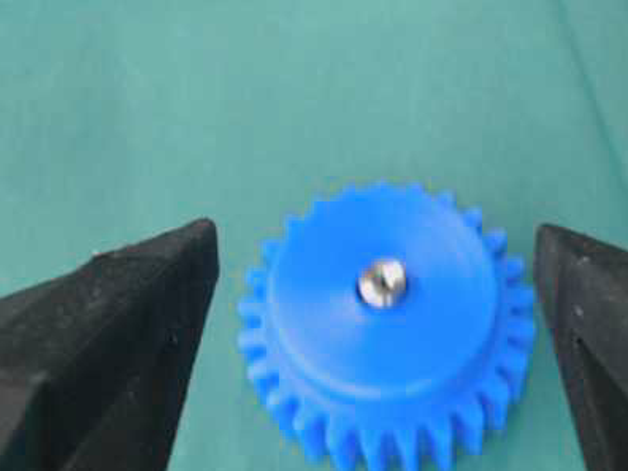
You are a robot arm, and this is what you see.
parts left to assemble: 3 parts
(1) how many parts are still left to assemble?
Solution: there are 3 parts left to assemble.
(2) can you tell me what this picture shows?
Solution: a close-up of a blue toothed gear with a metal pin in the middle, on a green surface with dark gripper fingers on either side.
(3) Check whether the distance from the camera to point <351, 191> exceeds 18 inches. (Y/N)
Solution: N
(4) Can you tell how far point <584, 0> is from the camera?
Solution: 13.8 inches
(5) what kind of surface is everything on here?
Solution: it's a plain, flat green surface.
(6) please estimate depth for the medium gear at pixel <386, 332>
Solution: 10.1 inches
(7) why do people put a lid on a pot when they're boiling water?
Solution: the lid traps heat so the water boils faster.
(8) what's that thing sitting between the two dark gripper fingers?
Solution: it's a blue plastic gear with a metal pin in its center.
